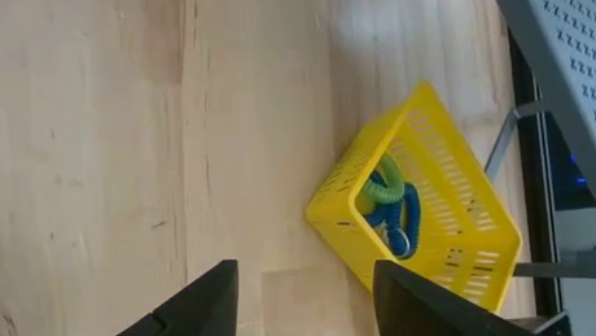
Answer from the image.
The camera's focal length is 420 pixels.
> Should the camera swing left or right to carry the yellow basket at pixel 432,214 away from the centre of the view?
Left
> If the arm reached for the image centre instead of the yellow basket at pixel 432,214, which way would it need to shift to reach the yellow basket at pixel 432,214, left or right?
Right
